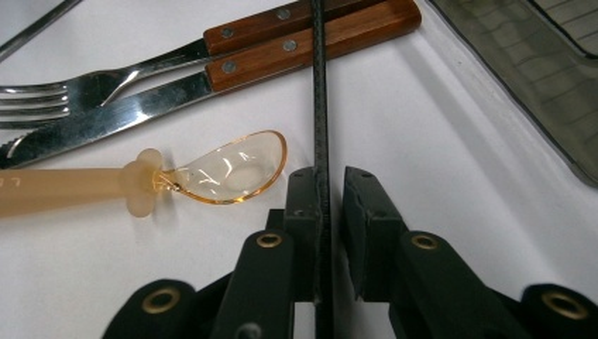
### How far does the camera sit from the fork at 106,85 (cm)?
13.1 centimetres

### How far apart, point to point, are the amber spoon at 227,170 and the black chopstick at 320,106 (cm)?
4.3 centimetres

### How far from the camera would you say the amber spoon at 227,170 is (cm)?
11.9 centimetres

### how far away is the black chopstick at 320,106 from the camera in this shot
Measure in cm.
11.7 centimetres

